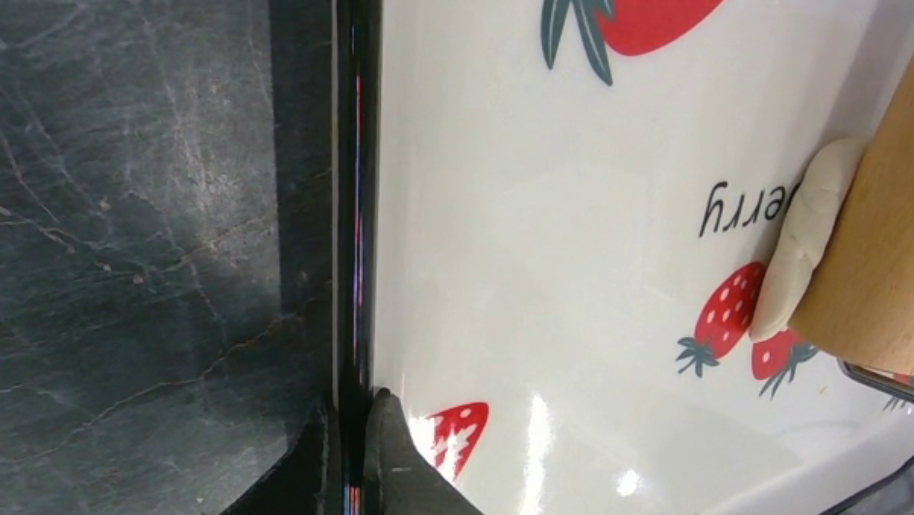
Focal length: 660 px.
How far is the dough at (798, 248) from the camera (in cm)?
20.4
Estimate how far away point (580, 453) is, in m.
0.210
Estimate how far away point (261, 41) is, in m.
0.113
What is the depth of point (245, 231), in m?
0.126
